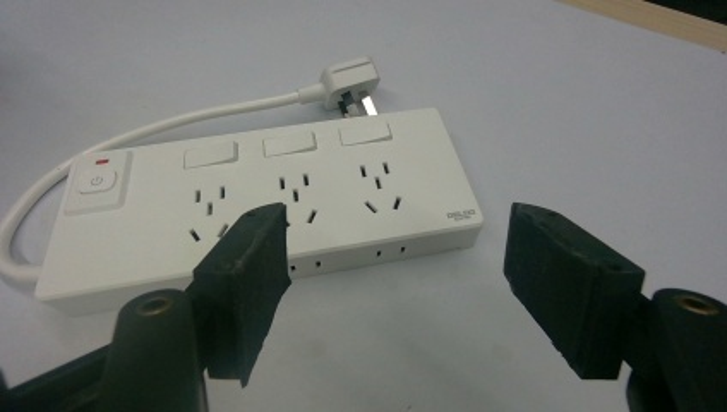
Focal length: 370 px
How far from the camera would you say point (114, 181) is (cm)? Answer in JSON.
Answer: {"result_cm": 19.4}
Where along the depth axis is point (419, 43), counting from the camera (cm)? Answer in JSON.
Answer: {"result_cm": 30.5}
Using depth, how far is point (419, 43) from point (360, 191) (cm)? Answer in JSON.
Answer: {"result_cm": 17.3}
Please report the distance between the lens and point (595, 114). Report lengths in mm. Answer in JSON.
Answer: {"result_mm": 263}
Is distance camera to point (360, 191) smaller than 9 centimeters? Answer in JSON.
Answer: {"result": false}
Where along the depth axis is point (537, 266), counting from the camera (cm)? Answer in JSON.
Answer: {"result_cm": 8.5}
